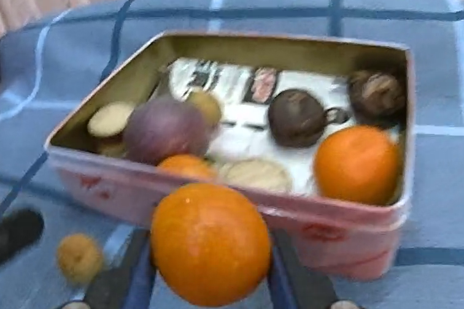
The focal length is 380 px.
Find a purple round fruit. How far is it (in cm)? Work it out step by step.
Position in the image: (164, 131)
Edge pixels: (122, 137), (204, 119)
Size in the image = sqrt((204 - 122)**2 + (137 - 119)**2) = 84 px
Physical size ~ 5.0 cm
Distance from the camera = focal length * physical size / size in the image = 380 * 5.0 / 84 = 22.6 cm
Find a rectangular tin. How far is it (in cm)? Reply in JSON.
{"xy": [342, 239], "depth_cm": 14.6}
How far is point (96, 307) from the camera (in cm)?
7.8
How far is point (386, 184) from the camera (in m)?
0.17
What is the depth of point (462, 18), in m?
0.24
